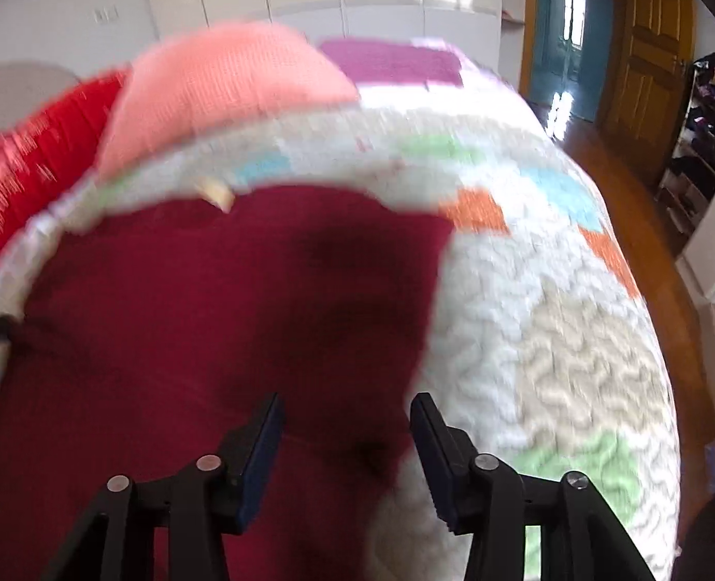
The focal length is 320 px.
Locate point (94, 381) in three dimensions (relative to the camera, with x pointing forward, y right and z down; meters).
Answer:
(0.147, -0.171, 0.055)

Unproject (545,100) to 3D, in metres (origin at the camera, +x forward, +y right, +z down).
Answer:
(2.002, 1.610, -1.646)

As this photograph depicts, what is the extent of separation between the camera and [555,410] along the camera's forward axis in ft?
0.443

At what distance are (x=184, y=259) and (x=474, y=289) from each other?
19.3 centimetres

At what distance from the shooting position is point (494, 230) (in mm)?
218

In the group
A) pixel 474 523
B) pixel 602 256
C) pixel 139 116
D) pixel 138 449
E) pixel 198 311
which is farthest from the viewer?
pixel 139 116

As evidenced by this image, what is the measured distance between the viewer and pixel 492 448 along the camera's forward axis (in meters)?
0.128

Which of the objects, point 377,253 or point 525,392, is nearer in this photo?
point 525,392

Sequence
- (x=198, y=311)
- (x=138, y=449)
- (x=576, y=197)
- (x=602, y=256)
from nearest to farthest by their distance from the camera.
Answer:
(x=138, y=449), (x=198, y=311), (x=602, y=256), (x=576, y=197)

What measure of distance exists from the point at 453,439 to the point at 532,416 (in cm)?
8.3

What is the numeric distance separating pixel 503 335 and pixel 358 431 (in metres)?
0.098

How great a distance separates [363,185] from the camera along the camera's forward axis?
0.831ft

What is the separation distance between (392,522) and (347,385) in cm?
6.6

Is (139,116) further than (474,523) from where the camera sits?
Yes

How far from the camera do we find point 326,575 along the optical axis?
8.9cm

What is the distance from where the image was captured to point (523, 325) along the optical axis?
169mm

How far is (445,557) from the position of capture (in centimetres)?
9.7

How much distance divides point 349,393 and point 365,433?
0.020 m

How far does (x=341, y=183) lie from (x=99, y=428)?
256mm

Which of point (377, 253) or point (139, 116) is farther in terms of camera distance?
point (139, 116)

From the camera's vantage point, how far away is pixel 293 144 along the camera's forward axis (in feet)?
1.086

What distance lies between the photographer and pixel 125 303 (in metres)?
0.176

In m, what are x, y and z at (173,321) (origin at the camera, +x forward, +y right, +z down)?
(0.168, -0.110, 0.017)
